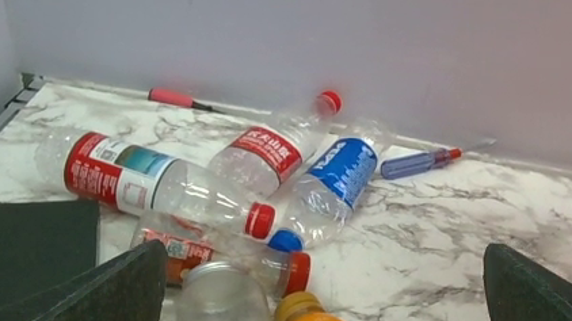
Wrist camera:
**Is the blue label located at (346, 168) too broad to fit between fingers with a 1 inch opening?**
Yep

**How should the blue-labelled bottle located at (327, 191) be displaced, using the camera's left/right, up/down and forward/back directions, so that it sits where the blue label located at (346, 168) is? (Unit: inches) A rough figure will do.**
1 right, 1 up and 1 forward

